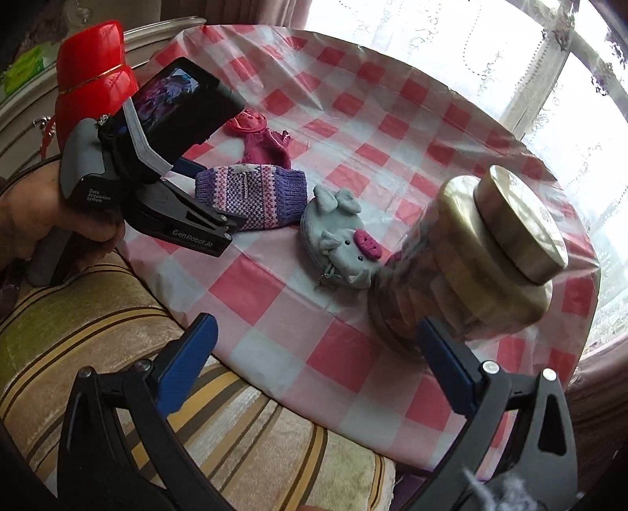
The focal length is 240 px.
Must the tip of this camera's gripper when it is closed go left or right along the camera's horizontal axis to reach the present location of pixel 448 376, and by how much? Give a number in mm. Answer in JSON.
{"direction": "right", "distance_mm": 49}

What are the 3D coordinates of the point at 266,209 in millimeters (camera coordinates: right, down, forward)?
(-54, -37, 250)

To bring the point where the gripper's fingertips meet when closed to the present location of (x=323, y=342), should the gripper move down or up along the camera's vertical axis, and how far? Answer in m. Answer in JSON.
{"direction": "down", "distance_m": 0.053}

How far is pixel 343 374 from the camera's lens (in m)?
0.19

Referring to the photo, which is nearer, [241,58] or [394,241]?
[394,241]

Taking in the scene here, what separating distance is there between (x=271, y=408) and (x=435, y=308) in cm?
15.1

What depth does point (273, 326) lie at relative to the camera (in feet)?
0.68

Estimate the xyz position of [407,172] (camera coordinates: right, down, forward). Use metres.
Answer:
(0.163, -0.131, 0.408)

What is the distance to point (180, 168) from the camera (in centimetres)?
21.9

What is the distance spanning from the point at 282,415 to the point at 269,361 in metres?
0.05

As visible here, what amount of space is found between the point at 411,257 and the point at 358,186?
0.625 feet

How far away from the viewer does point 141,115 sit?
10.2cm

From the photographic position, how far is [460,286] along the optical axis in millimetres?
131

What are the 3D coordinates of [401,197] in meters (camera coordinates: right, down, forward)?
(0.128, -0.071, 0.352)

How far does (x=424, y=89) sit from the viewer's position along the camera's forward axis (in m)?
0.43

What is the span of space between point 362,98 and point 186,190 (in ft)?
1.38

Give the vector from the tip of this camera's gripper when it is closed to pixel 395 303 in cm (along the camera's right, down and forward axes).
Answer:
(6.5, 1.4, 6.8)

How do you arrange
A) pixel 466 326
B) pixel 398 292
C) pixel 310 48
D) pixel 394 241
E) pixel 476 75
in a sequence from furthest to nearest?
1. pixel 310 48
2. pixel 476 75
3. pixel 394 241
4. pixel 398 292
5. pixel 466 326

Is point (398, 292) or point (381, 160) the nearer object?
point (398, 292)

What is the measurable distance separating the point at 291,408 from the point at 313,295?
4.32 inches

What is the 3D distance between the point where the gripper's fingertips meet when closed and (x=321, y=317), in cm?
9.7

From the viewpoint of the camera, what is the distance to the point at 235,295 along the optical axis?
0.701ft

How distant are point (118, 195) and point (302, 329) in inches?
7.13

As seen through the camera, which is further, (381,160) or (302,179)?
(381,160)

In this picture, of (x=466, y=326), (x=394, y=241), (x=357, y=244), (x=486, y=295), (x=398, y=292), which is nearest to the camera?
(x=486, y=295)

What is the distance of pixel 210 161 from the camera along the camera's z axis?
0.31 metres

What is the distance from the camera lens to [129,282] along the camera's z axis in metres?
0.18
